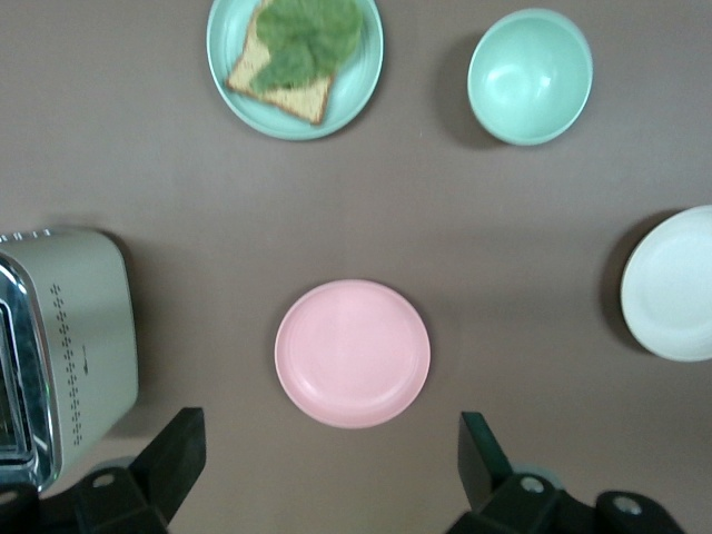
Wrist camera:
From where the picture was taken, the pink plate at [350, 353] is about 56.8cm away.
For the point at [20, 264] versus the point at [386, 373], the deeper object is the point at [386, 373].
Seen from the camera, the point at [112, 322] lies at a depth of 49.3cm.
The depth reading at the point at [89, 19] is 49.3cm.
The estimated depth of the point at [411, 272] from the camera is 55.2cm.
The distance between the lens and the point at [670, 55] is 50.5cm.
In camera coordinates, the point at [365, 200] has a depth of 53.4cm.
